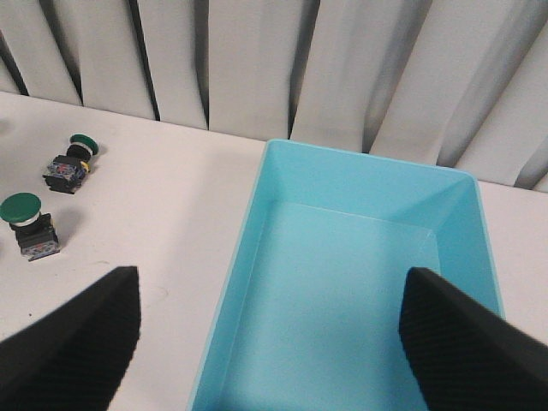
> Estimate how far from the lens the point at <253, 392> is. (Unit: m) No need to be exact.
0.40 metres.
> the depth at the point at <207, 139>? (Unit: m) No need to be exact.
0.63 metres.
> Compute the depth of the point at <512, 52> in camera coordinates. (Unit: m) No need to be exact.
0.48 metres.
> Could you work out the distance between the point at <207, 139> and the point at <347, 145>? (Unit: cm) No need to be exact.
21 centimetres.
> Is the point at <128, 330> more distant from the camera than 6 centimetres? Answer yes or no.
Yes.
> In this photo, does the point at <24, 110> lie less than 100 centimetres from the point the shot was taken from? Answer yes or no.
Yes.
